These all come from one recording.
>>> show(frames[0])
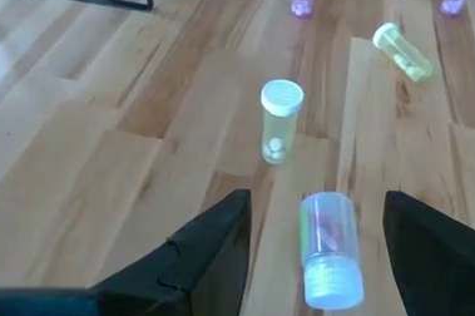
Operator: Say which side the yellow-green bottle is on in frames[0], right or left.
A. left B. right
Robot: B. right
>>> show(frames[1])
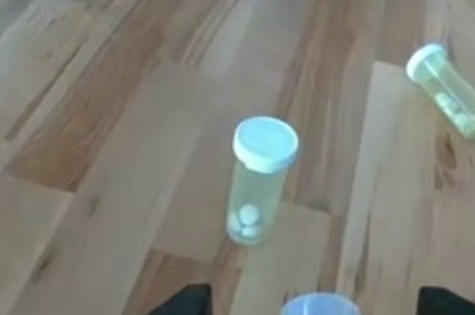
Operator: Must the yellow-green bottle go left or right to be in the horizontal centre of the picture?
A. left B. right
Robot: A. left
